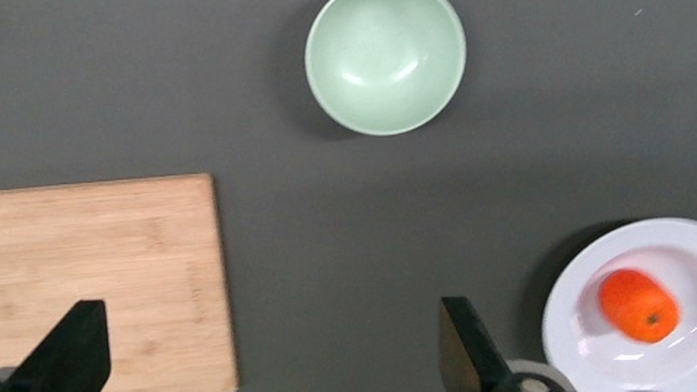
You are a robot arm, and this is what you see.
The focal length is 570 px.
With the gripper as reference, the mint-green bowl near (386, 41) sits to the right.
